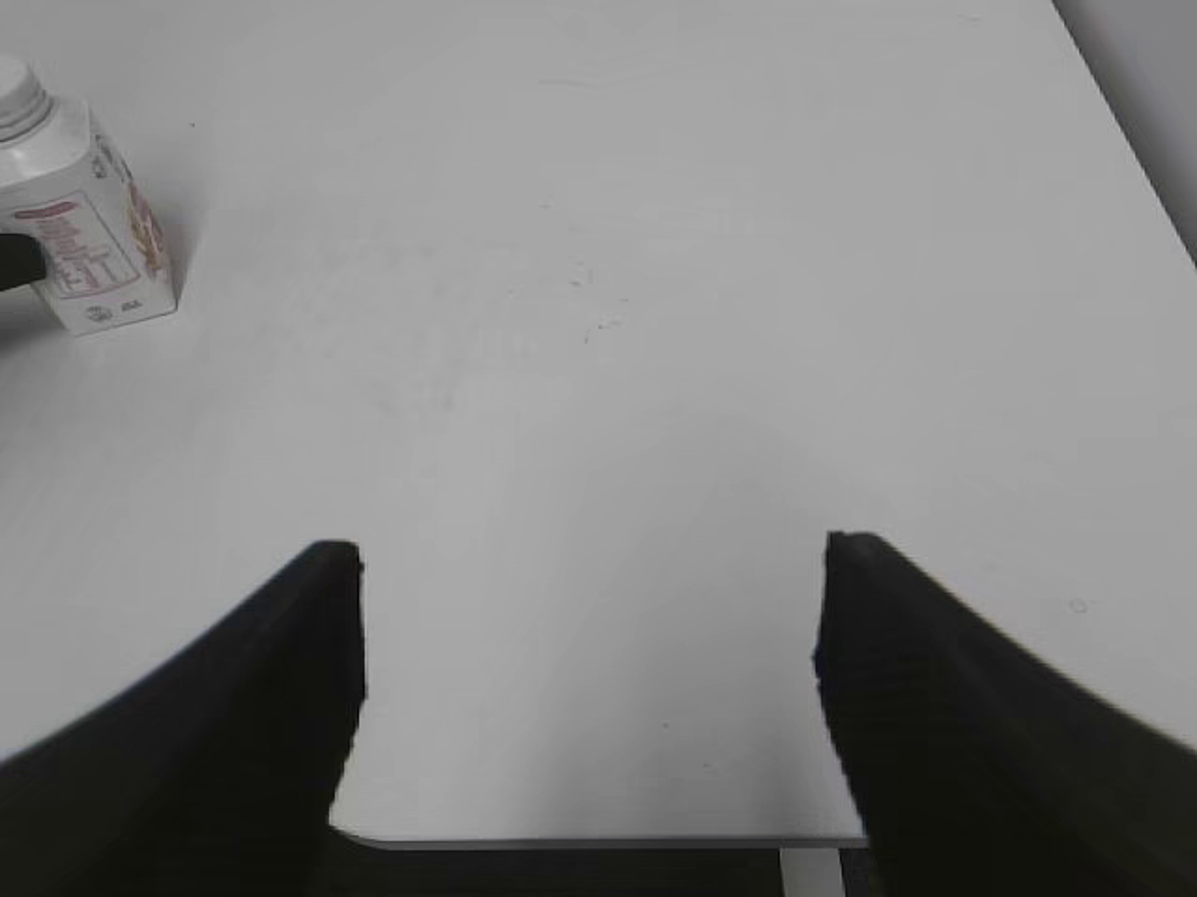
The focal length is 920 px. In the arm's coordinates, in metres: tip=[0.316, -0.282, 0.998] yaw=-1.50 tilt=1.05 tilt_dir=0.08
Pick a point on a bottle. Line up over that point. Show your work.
Bottle: pixel (75, 225)
Where the gripper would land: (601, 893)
Offset right in the picture ≈ -0.217 m
Offset up in the picture ≈ 0.249 m
Picture right, in the arm's axes = (cos(yaw), sin(yaw)) = (cos(-1.50), sin(-1.50)) = (0.071, -0.997)
Picture up, in the arm's axes = (-sin(yaw), cos(yaw)) = (0.997, 0.071)
Move = offset right × picture right + offset up × picture up = -0.217 × (0.071, -0.997) + 0.249 × (0.997, 0.071) = (0.233, 0.234) m
Target = tip + move = (0.316, -0.282) + (0.233, 0.234) = (0.549, -0.048) m
Length of the move = √(0.233² + 0.234²) = 0.330 m
Lined up already (within 0.02 m)? 0.330 ≥ 0.02, so no
